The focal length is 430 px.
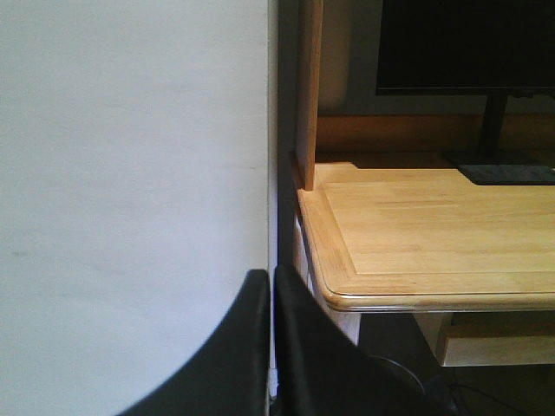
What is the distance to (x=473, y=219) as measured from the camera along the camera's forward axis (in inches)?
24.89

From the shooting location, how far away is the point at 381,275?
0.503 m

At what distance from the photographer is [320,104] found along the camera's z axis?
933 mm

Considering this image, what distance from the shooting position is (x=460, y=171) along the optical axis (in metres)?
0.819

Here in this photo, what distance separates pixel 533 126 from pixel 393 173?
37.1 centimetres

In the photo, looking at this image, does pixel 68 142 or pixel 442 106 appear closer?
pixel 68 142

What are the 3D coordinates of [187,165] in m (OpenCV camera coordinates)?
(-0.135, -0.038, 0.719)

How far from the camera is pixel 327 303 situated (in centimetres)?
47.5

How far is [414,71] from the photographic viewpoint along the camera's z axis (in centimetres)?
76.1

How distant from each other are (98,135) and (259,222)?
0.304 metres

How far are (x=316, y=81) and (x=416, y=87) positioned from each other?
0.219 m

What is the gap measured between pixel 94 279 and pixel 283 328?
791mm

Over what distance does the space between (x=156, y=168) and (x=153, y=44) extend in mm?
197

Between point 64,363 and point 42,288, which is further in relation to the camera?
point 64,363

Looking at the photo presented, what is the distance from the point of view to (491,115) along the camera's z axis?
0.858m

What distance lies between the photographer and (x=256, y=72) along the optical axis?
2.173 ft

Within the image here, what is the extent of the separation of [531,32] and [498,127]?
18.8cm

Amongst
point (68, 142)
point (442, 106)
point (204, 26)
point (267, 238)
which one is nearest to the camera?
point (204, 26)

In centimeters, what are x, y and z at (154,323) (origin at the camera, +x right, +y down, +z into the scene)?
(-22.1, 26.3, 83.8)

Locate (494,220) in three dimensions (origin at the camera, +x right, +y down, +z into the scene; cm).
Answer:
(32.8, 4.7, 62.9)

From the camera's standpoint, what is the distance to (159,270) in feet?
2.608

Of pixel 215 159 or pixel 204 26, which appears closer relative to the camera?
pixel 204 26

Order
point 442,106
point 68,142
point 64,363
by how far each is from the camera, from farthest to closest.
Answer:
point 442,106 > point 64,363 > point 68,142
